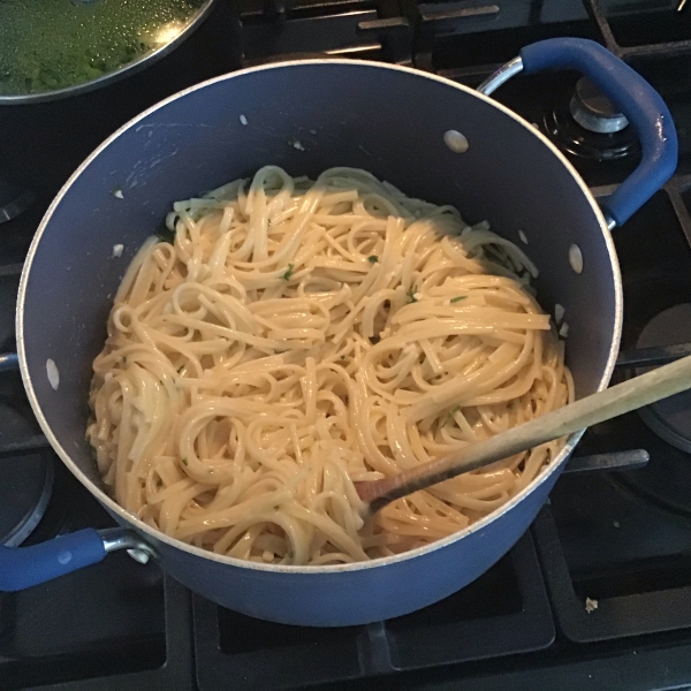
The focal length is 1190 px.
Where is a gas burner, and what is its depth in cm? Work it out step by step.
Position in the image: (590, 124)
Edges: (555, 105), (636, 152)
Size in pixels = √((636 - 555)² + (152 - 105)²) = 94 px
Actual size ≈ 5.1 cm
Depth = focal length × actual size / size in pixels = 1190 × 5.1 / 94 = 64.6 cm
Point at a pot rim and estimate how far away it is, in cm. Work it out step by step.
Position in the image: (311, 569)
Edges: (25, 385), (620, 293)
Size in pixels = √((620 - 25)² + (385 - 293)²) = 602 px
Actual size ≈ 23.8 cm
Depth = focal length × actual size / size in pixels = 1190 × 23.8 / 602 = 47.0 cm
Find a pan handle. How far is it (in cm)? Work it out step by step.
Position in the image: (625, 103)
Edges: (547, 40), (667, 179)
Size in pixels = √((667 - 547)² + (179 - 40)²) = 184 px
Actual size ≈ 8.4 cm
Depth = focal length × actual size / size in pixels = 1190 × 8.4 / 184 = 54.3 cm
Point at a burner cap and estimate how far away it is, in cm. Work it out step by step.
Position in the image: (594, 109)
Edges: (576, 91), (619, 131)
Size in pixels = √((619 - 576)² + (131 - 91)²) = 59 px
Actual size ≈ 3.2 cm
Depth = focal length × actual size / size in pixels = 1190 × 3.2 / 59 = 64.5 cm
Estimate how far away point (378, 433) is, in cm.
57.6
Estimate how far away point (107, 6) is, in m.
0.638
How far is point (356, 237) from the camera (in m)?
0.649
